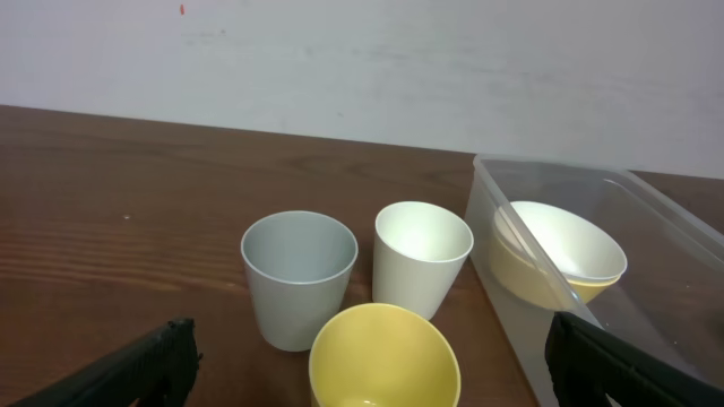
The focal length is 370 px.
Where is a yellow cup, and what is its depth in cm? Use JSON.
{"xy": [382, 362], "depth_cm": 22.6}
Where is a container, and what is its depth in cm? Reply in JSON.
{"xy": [660, 309], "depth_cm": 34.4}
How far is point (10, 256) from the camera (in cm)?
31.3
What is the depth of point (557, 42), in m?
0.530
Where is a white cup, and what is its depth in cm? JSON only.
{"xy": [423, 239], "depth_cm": 32.2}
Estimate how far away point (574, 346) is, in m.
0.073
